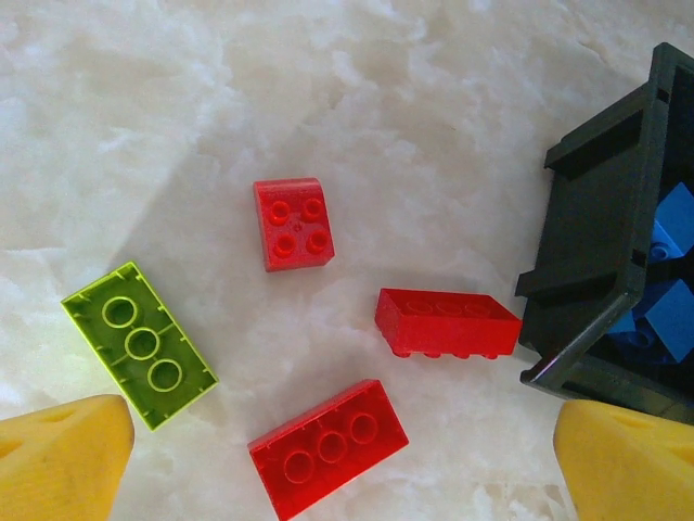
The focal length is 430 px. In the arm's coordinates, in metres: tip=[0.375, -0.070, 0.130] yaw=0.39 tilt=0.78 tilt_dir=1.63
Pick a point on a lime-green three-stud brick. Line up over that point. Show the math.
Lime-green three-stud brick: pixel (139, 342)
Going straight down, the gripper lands at: (267, 399)
Offset right in the image ~ -0.056 m
Offset up in the image ~ 0.023 m
Image right, in the arm's axes = (cos(yaw), sin(yaw)) = (cos(0.39), sin(0.39)) = (0.925, 0.380)
Image up, in the arm's axes = (-sin(yaw), cos(yaw)) = (-0.380, 0.925)
Move = offset right * image right + offset up * image up = -0.056 * (0.925, 0.380) + 0.023 * (-0.380, 0.925) = (-0.061, 0.000) m
Goal = tip + move = (0.375, -0.070) + (-0.061, 0.000) = (0.314, -0.070) m
Length of the move = sqrt((-0.061)**2 + 0.000**2) = 0.061 m
Already lined up (within 0.02 m)? 0.061 >= 0.02, so no
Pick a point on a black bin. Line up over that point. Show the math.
Black bin: pixel (607, 217)
Going straight down, the gripper lands at: (267, 399)
Offset right in the image ~ 0.157 m
Offset up in the image ~ 0.087 m
Image right, in the arm's axes = (cos(yaw), sin(yaw)) = (cos(0.39), sin(0.39)) = (0.925, 0.380)
Image up, in the arm's axes = (-sin(yaw), cos(yaw)) = (-0.380, 0.925)
Move = offset right * image right + offset up * image up = 0.157 * (0.925, 0.380) + 0.087 * (-0.380, 0.925) = (0.112, 0.140) m
Goal = tip + move = (0.375, -0.070) + (0.112, 0.140) = (0.487, 0.070) m
Length of the move = sqrt(0.112**2 + 0.140**2) = 0.179 m
Already lined up (within 0.02 m)? 0.179 >= 0.02, so no
